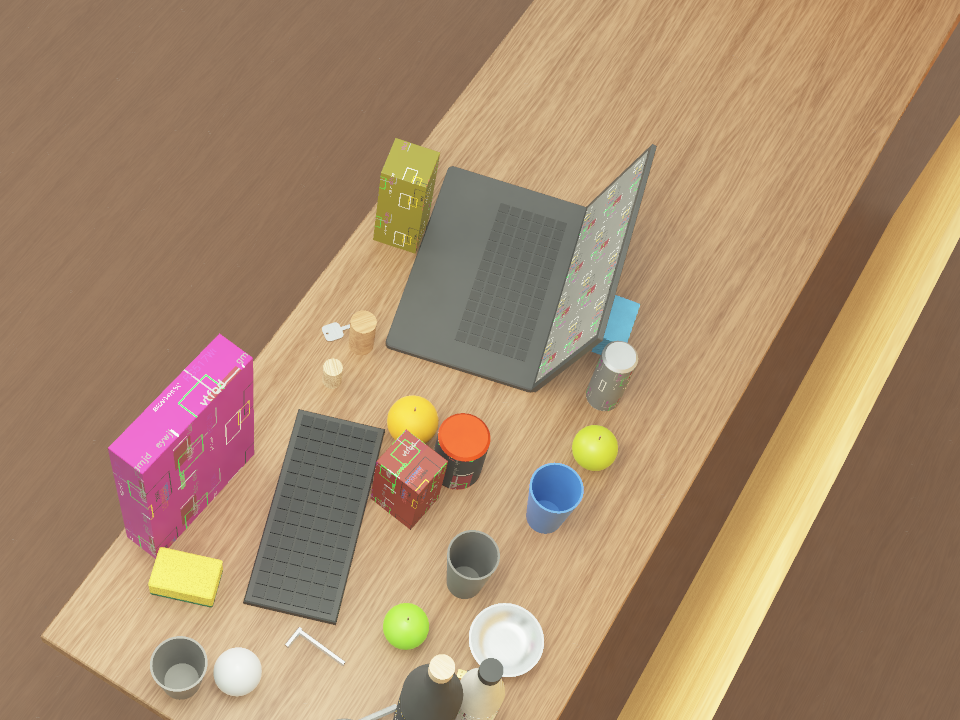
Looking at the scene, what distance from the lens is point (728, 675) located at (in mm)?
1647

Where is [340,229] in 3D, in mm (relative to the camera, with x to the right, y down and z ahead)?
(-300, -280, 3278)

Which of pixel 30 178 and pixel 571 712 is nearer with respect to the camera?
pixel 571 712

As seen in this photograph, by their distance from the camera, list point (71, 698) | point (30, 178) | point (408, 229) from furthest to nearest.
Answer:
point (30, 178)
point (71, 698)
point (408, 229)

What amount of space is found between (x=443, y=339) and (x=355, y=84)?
1.318 m

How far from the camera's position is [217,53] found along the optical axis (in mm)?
3453

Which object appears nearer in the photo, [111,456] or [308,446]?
[111,456]

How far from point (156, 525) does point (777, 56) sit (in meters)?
1.373

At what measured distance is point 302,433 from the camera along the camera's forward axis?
2.201 m

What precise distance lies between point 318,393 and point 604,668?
0.964m

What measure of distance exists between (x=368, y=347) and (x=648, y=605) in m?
0.985

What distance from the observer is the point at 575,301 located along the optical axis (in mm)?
2277

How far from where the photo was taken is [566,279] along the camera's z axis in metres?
2.372

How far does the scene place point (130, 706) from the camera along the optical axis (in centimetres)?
275.4

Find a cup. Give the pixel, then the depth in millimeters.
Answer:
(552, 495), 2198 millimeters

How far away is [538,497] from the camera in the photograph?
2201 millimetres

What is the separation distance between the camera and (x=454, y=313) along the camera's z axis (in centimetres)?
233.1

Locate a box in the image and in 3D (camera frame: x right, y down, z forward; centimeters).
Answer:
[619,322], at (21.1, -5.7, 231.4)

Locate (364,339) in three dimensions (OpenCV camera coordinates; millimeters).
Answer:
(-170, -30, 2247)
